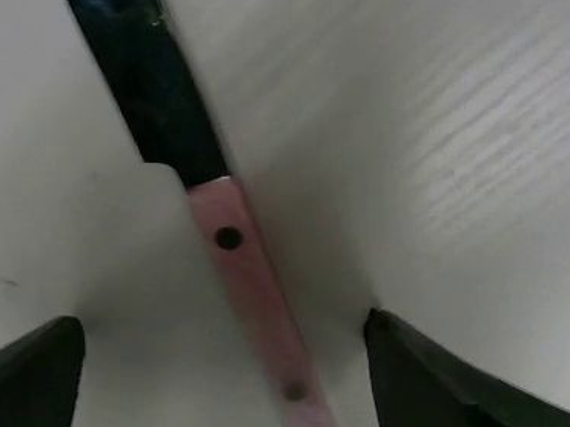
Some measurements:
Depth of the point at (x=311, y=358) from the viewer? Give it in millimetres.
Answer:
156 mm
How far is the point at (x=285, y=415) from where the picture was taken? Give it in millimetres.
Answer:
163 mm
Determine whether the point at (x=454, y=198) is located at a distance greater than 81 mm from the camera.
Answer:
yes
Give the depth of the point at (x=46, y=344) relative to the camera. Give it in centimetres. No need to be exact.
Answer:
12 cm
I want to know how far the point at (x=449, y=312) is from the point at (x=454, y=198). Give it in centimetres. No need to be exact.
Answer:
3 cm
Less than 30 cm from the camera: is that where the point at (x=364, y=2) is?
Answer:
yes
